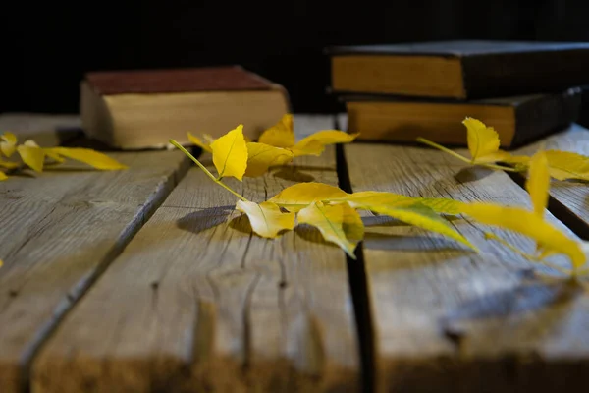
Query: what length is the book with dark cover at (452, 115)
Give it in mm.
Result: 190
Query: Which sits in front relative to the camera, the yellow autumn leaf at (527, 228) or the book with dark cover at (452, 115)?
Result: yellow autumn leaf
